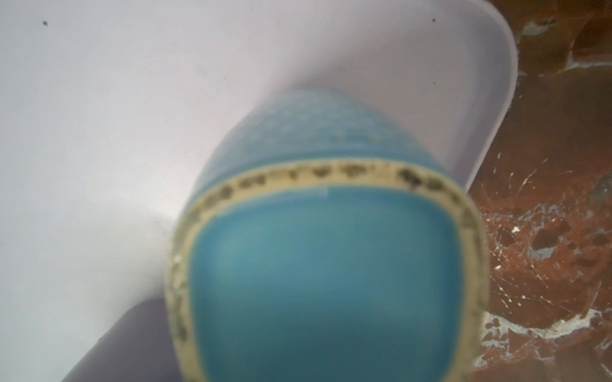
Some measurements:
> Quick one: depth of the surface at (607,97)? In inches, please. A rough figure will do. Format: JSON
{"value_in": 5}
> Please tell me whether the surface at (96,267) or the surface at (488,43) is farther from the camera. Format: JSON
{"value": "surface at (96,267)"}
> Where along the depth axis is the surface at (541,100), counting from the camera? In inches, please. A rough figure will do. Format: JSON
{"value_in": 5}
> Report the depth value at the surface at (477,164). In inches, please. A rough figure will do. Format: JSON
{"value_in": 5}
